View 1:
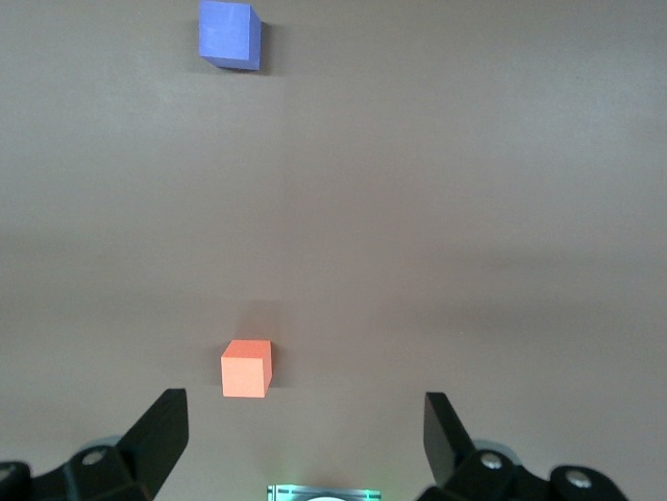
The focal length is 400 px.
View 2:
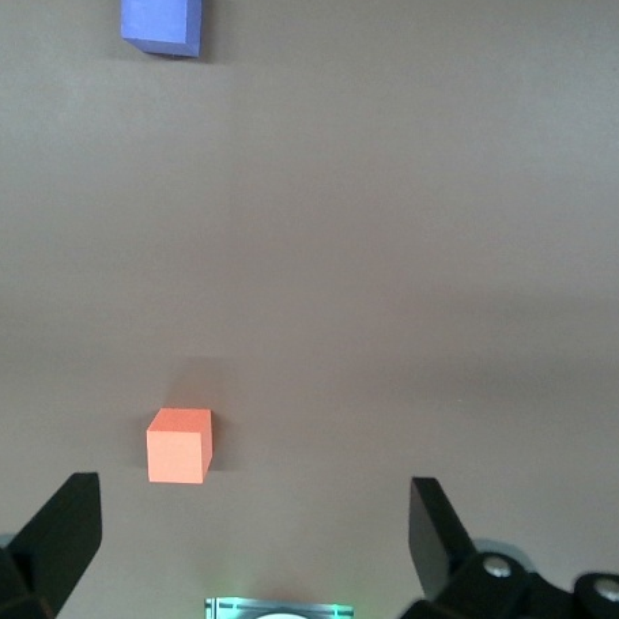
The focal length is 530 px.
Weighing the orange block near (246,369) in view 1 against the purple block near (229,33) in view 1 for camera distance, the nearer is the purple block.
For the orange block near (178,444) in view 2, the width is 7.5 centimetres.
